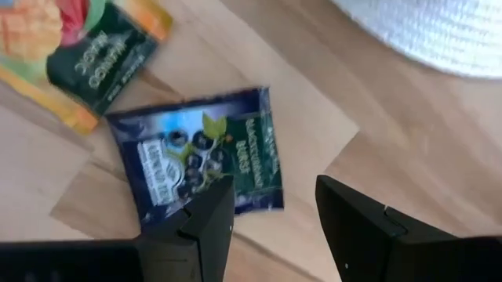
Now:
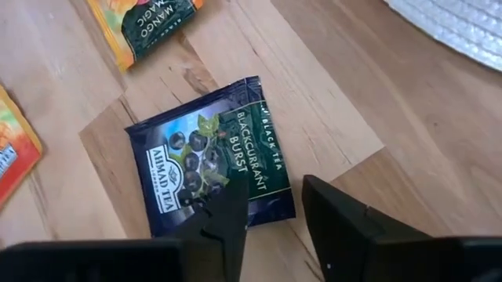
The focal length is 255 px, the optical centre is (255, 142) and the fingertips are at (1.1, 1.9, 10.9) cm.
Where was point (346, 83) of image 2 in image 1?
[322, 85]
